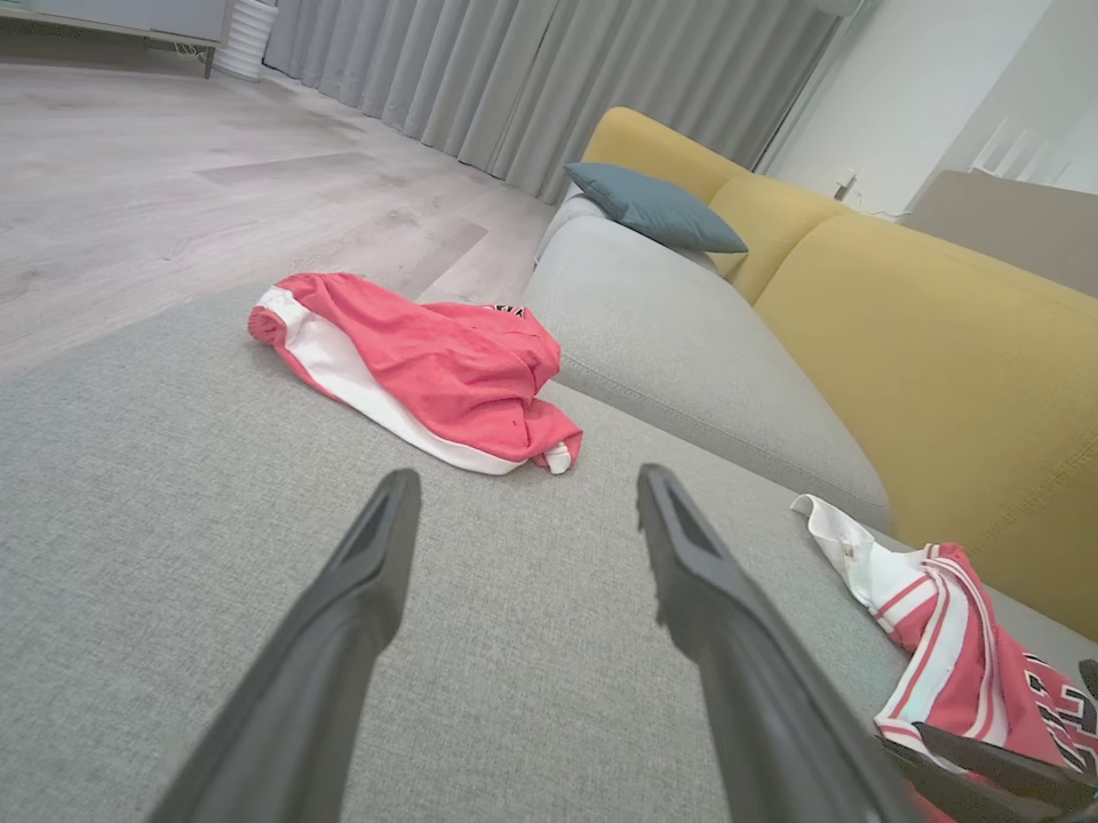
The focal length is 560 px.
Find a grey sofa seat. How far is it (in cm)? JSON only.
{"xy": [675, 356], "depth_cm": 74.3}
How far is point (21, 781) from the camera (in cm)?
15.0
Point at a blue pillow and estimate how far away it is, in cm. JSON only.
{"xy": [649, 204], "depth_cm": 163.7}
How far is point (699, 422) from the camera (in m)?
0.678
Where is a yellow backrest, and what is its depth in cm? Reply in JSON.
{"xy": [1051, 421], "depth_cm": 62.9}
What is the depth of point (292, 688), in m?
0.062
